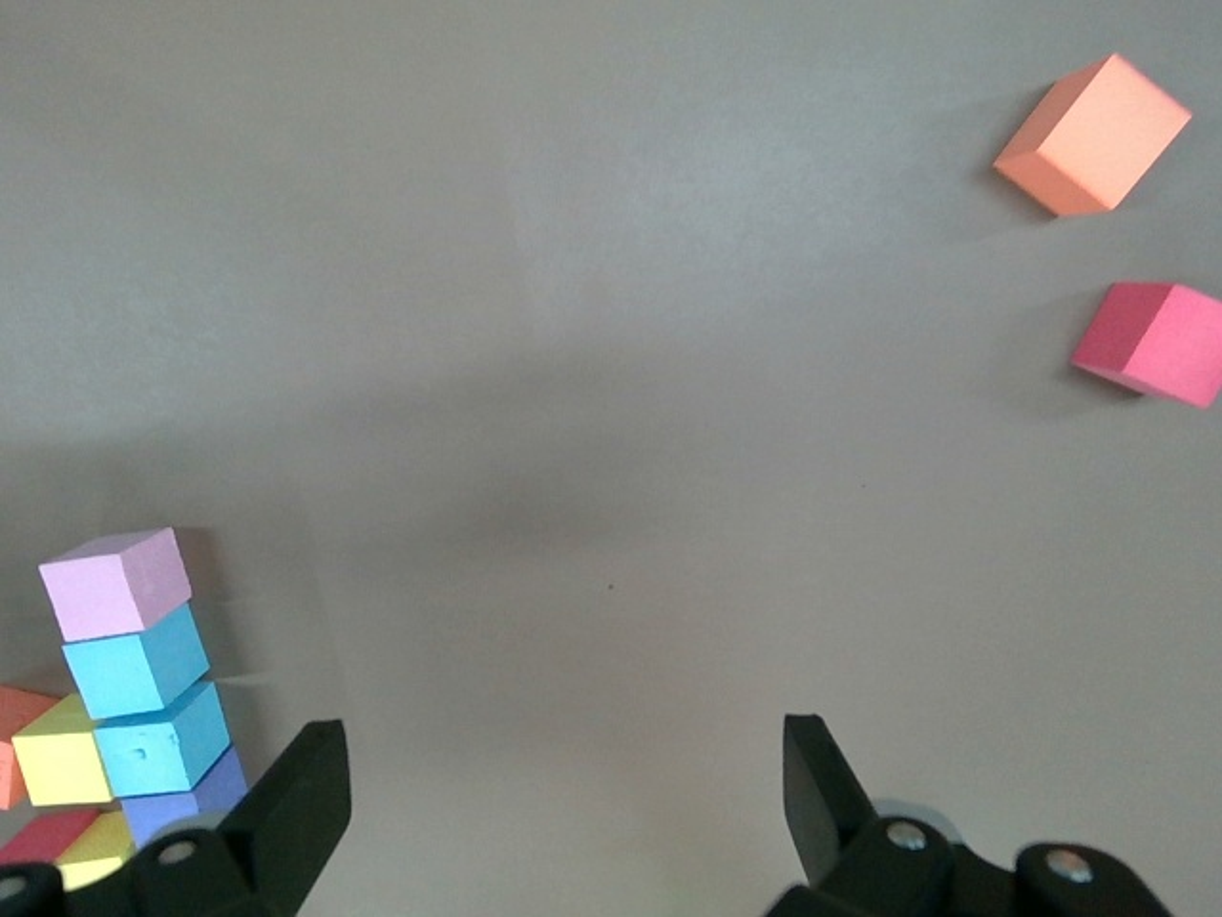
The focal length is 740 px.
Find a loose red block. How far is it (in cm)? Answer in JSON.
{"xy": [1150, 342], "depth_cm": 45.2}
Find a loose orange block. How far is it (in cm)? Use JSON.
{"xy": [1093, 134], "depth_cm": 42.1}
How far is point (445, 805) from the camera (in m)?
0.619
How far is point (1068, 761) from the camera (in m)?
0.586
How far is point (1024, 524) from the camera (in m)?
0.539
